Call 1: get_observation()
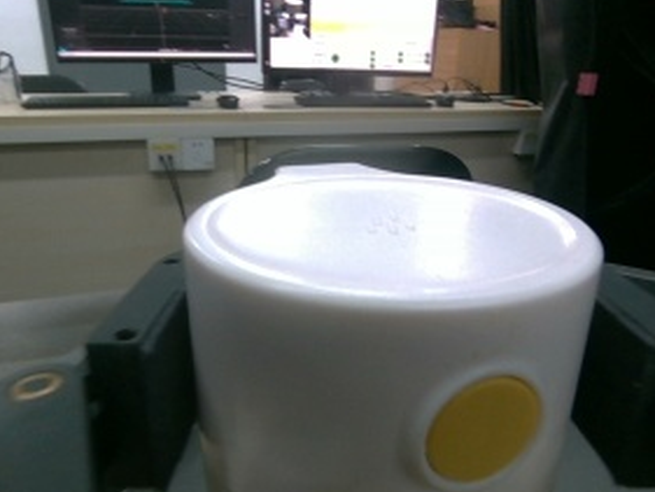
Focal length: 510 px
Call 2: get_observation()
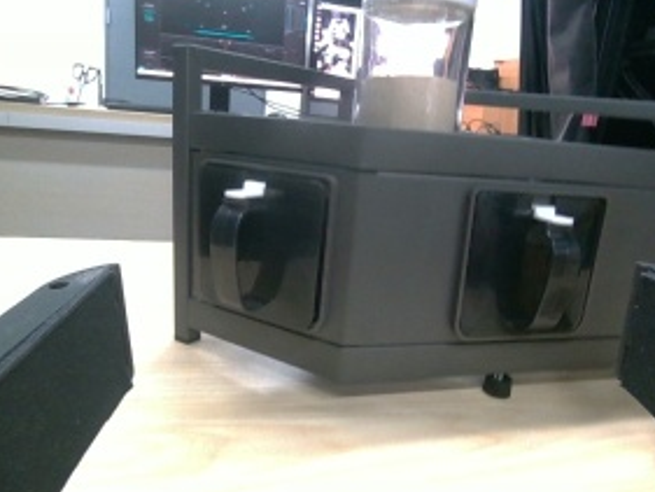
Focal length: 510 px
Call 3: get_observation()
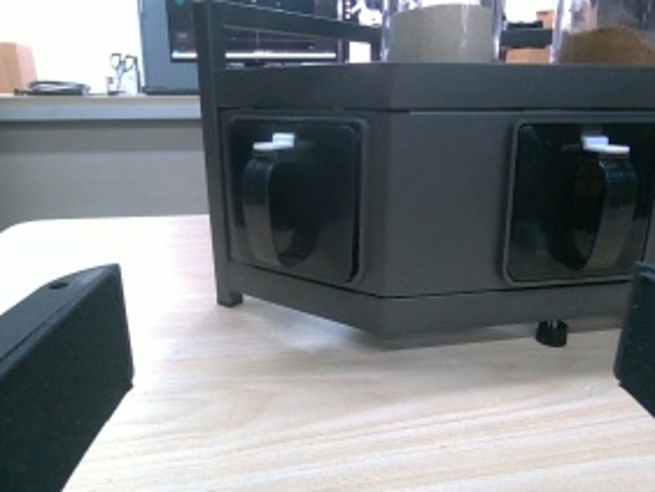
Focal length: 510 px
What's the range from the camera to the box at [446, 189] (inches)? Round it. ~7 inches
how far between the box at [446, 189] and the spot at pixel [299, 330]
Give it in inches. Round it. ~4 inches
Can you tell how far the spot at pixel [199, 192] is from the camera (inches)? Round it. ~63 inches
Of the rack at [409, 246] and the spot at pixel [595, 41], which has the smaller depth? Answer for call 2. The rack at [409, 246]
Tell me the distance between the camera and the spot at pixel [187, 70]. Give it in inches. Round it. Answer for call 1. ~69 inches
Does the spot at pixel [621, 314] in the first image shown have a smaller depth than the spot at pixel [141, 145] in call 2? Yep
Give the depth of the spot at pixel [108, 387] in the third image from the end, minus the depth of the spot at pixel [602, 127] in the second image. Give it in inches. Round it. -57 inches
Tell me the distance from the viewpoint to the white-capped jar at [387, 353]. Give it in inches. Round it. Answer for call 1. ~2 inches
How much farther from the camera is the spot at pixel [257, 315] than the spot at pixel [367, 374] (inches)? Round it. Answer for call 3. ~2 inches
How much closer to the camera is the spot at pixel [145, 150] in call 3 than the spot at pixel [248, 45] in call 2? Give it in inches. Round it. 13 inches
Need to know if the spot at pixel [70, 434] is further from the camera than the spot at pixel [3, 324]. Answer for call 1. Nope
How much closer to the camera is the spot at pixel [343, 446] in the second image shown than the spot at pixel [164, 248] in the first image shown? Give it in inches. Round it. 50 inches
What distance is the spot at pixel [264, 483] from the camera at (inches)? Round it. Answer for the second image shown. ~6 inches
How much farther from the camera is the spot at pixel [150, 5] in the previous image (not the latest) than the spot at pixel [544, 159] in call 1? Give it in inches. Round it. 12 inches
